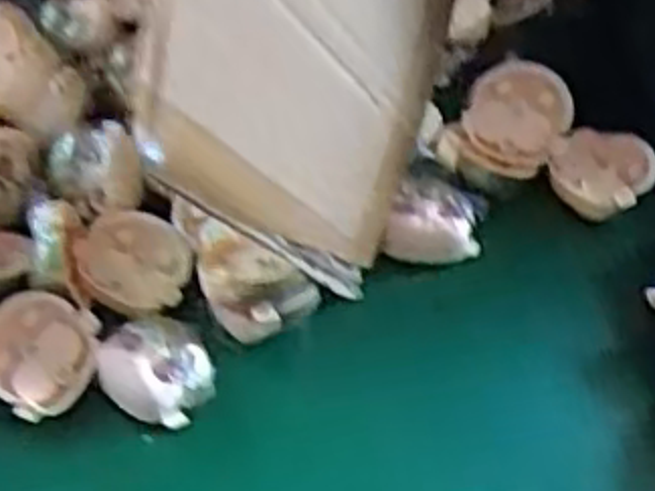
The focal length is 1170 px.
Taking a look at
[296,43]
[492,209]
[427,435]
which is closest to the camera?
[296,43]

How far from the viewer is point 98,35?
1.916 ft

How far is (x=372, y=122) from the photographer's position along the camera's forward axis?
1.694 feet

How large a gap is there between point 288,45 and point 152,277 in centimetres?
13.1

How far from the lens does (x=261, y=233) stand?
45.7 cm

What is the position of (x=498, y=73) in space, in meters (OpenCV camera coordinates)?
(0.081, -0.082, 0.570)

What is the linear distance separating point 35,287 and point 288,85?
13.5 cm

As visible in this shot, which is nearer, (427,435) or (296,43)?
(296,43)

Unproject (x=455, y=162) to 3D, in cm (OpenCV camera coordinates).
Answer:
(6.2, -4.0, 57.6)

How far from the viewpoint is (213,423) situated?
49.0 cm

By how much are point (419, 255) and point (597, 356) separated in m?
0.092

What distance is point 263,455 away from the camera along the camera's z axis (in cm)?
48.9

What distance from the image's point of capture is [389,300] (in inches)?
21.53

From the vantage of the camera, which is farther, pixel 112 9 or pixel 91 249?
pixel 112 9

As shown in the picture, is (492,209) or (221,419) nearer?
(221,419)

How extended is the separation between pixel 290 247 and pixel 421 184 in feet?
0.366

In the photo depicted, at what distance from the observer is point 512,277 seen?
1.823ft

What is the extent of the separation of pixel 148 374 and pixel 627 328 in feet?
0.695

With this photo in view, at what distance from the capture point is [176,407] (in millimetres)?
486

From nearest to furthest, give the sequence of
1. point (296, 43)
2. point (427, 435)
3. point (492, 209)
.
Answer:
point (296, 43)
point (427, 435)
point (492, 209)

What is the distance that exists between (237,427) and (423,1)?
22.1cm

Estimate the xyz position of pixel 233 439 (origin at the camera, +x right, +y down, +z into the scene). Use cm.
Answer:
(-3.9, 8.1, 48.8)

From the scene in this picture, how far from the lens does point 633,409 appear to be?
20.14 inches
